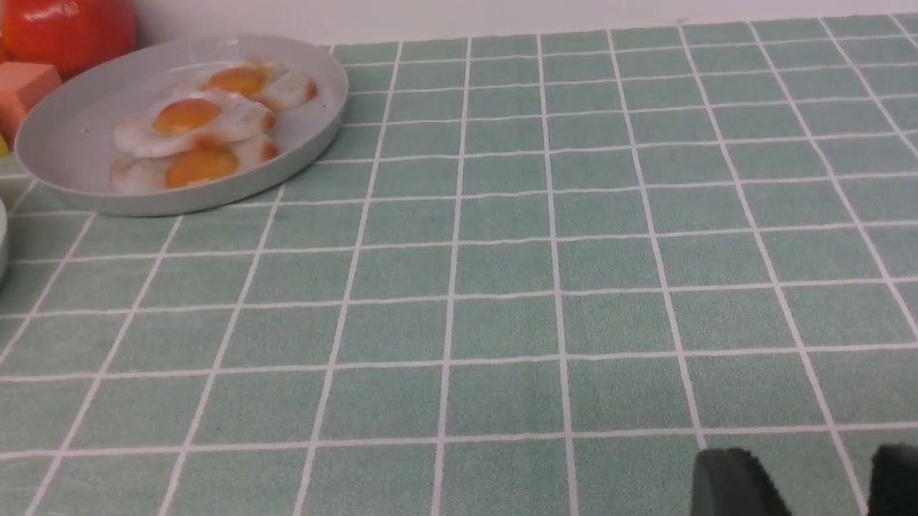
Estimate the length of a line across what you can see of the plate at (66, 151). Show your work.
Physical span ~ 18.3 cm
Edges: (21, 164), (347, 89)
Span in pixels = sqrt((347 - 21)**2 + (164 - 89)**2) = 335 px
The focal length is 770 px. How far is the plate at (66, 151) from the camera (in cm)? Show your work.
Distance = focal length * physical span / span in pixels = 770 * 18.3 / 335 = 42.1 cm
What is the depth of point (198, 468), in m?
0.29
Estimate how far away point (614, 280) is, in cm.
35.2
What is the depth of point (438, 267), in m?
0.36
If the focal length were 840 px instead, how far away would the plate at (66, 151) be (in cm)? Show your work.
Distance = focal length * physical span / span in pixels = 840 * 18.3 / 335 = 45.9 cm
